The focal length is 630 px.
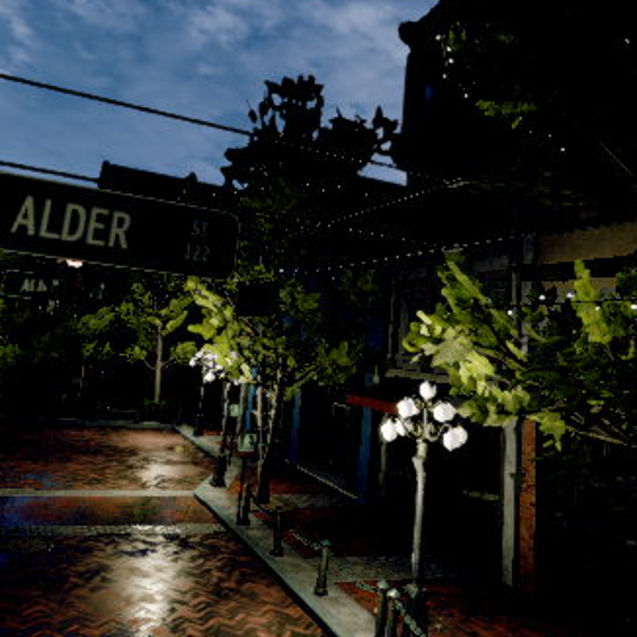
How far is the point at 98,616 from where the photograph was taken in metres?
10.1

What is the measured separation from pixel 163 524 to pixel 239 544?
1955 millimetres

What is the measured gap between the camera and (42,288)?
38.0 ft

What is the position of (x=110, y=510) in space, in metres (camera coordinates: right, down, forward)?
(-4.90, 4.34, 15.57)

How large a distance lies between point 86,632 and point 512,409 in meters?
6.87

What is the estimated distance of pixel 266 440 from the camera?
17575 mm

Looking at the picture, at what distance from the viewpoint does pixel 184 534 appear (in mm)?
14499

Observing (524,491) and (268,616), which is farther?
(524,491)

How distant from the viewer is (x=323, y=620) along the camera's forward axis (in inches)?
416

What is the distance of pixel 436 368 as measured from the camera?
16645 mm

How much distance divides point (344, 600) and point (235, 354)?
8649 mm

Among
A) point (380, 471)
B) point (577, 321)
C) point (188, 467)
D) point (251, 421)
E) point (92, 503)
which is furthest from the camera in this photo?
point (251, 421)

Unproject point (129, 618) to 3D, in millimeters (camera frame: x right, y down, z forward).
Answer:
(-2828, 4335, 10188)

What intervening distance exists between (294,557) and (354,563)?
1200 mm

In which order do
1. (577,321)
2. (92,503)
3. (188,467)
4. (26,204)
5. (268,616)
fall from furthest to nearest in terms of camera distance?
(188,467) → (92,503) → (268,616) → (577,321) → (26,204)

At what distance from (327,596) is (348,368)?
546cm

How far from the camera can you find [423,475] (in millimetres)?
9798

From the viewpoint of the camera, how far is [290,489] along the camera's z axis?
63.7 feet

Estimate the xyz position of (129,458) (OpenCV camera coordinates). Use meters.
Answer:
(-6.36, 4.48, 22.01)

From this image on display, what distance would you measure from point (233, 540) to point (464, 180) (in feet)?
37.8

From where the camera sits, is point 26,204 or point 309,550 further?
point 309,550

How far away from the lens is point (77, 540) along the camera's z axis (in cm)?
1333
